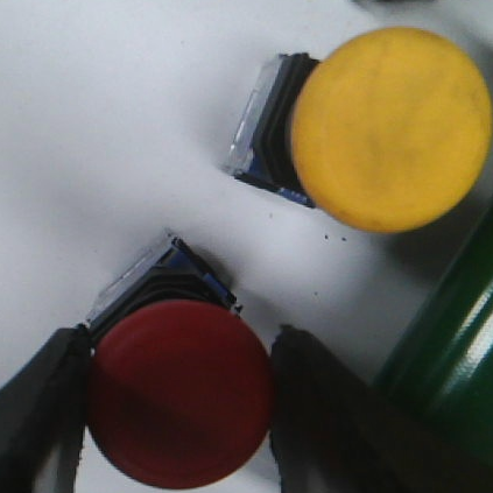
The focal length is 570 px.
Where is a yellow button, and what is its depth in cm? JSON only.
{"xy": [392, 114], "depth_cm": 10.6}
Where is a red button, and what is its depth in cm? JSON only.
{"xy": [182, 388], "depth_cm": 11.3}
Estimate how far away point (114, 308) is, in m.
0.148
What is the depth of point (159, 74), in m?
0.172
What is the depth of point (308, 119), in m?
0.106
